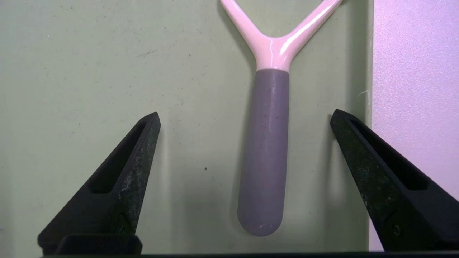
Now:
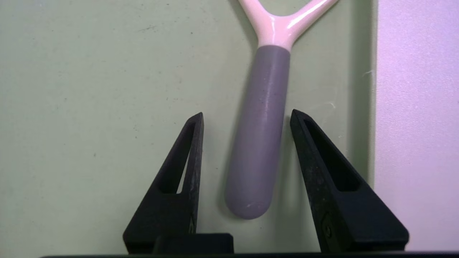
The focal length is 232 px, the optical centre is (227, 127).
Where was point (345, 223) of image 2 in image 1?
on the gripper
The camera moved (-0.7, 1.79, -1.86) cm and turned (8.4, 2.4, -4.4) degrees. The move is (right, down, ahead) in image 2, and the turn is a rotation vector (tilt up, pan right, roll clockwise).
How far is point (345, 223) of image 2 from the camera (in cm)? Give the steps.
Same point in image 1: it moves with the camera, so can't triangulate
Estimated depth ~ 6.8 cm
